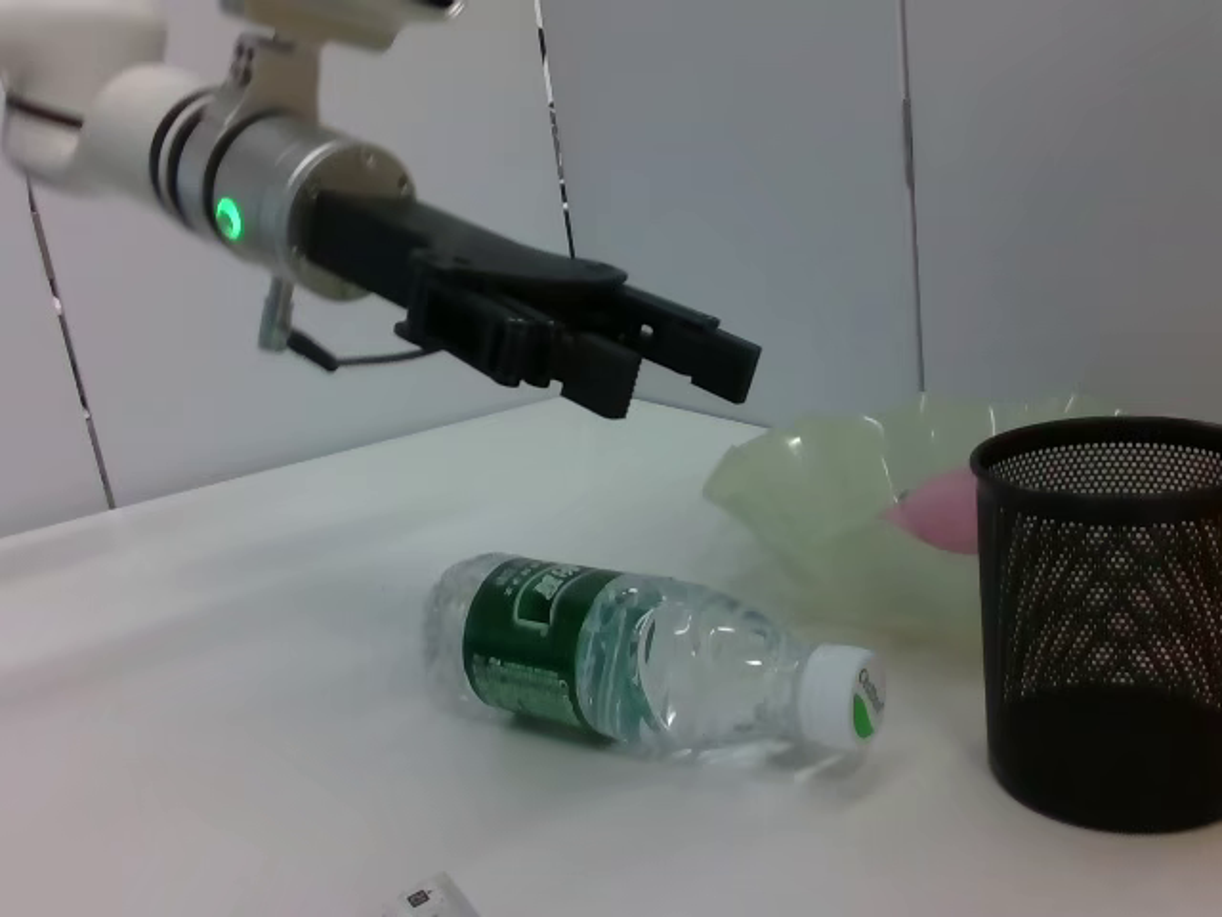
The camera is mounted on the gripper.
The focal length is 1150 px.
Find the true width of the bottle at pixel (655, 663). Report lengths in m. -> 0.058 meters
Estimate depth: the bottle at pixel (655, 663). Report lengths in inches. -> 15.3 inches
